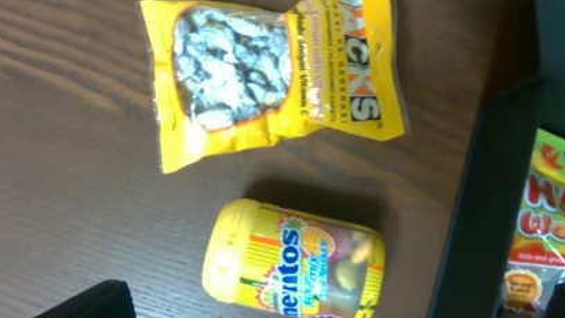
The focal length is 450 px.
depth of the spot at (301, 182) 11.5 inches.
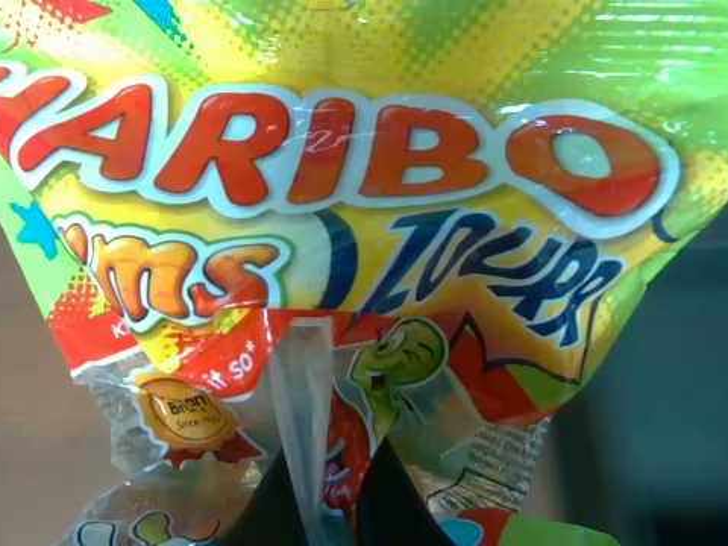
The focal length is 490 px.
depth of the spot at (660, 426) 12.3 inches.
